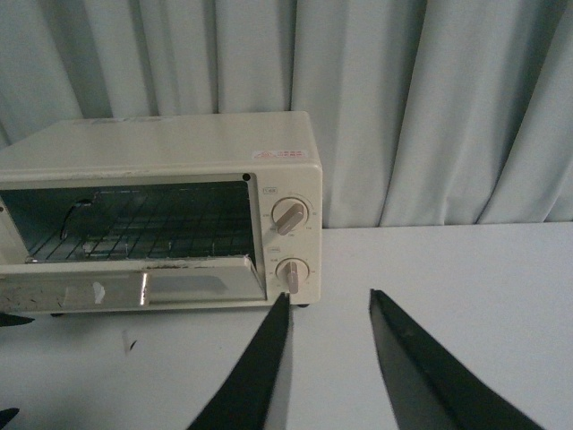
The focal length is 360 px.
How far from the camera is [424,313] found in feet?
1.46

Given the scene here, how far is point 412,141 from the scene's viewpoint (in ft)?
1.67

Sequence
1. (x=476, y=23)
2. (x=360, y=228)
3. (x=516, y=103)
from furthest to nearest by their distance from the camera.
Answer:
(x=360, y=228) > (x=516, y=103) > (x=476, y=23)

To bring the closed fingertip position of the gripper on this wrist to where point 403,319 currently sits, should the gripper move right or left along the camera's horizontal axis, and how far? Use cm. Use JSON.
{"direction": "right", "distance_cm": 1.9}

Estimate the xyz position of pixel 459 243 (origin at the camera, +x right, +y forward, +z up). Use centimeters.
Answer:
(27.7, 57.0, -3.8)

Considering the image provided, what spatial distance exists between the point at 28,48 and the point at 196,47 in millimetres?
209

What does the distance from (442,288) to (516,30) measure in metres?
0.34

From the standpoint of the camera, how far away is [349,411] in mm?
340

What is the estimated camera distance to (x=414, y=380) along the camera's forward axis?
7.1 cm

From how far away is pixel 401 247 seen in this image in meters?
0.56

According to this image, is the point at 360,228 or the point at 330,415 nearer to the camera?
the point at 330,415

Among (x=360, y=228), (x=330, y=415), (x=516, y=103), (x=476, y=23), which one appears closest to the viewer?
(x=330, y=415)

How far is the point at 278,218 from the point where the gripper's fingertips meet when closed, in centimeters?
25.7

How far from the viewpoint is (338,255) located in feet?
1.81

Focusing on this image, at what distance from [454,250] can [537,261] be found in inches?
4.60

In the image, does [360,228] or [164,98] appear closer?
[164,98]

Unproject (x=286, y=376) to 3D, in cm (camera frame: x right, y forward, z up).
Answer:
(0.0, 8.8, -3.9)

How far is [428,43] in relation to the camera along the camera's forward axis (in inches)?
17.12

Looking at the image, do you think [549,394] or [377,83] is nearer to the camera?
[549,394]

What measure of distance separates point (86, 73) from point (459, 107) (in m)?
0.51

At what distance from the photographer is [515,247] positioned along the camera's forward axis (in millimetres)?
557

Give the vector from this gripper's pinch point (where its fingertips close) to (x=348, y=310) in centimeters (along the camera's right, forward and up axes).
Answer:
(7.0, 35.3, -9.3)

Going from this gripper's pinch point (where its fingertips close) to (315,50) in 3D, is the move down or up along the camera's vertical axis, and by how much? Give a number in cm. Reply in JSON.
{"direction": "up", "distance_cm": 23.6}

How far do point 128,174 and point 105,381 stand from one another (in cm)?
22.2

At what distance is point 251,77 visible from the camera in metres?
0.47

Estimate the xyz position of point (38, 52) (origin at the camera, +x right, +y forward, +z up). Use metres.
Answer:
(-0.314, 0.445, 0.210)

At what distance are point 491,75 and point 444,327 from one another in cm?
33.4
